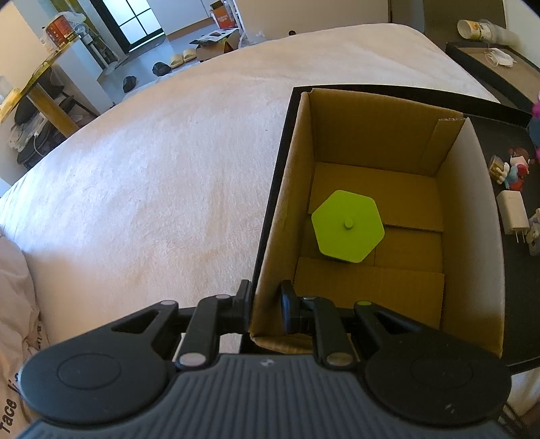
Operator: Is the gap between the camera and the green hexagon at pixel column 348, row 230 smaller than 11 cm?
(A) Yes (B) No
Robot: B
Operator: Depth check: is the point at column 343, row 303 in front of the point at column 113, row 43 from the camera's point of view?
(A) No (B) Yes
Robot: B
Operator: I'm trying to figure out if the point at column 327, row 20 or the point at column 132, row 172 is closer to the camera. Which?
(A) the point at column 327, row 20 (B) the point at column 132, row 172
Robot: B
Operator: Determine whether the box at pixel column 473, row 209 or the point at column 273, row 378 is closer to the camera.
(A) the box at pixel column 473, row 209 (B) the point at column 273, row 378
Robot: B
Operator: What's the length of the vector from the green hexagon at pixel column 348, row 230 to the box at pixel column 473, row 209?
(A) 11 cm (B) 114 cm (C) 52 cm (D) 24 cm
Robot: A
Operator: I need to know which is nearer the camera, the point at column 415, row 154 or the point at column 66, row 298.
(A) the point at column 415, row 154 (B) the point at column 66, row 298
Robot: A
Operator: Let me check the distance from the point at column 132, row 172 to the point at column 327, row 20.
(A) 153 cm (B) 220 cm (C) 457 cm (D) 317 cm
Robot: A
